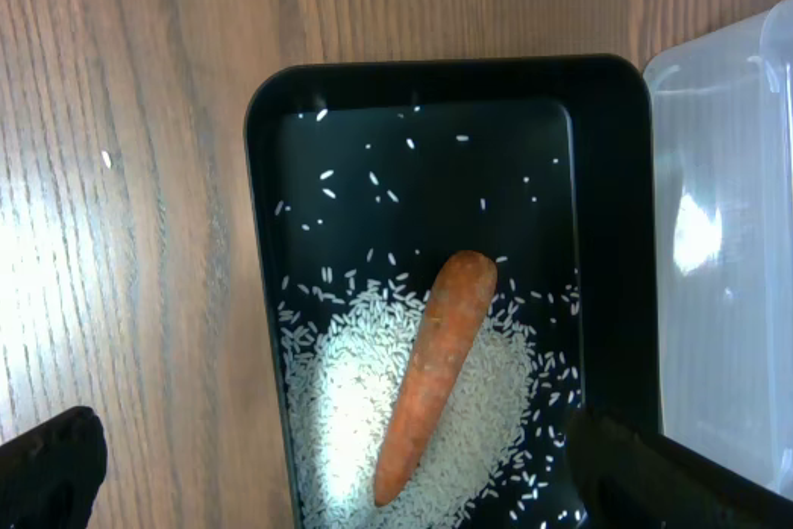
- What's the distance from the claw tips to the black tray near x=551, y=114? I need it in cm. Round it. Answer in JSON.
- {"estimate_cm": 23}
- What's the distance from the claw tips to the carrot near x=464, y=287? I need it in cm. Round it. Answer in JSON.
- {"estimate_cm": 14}
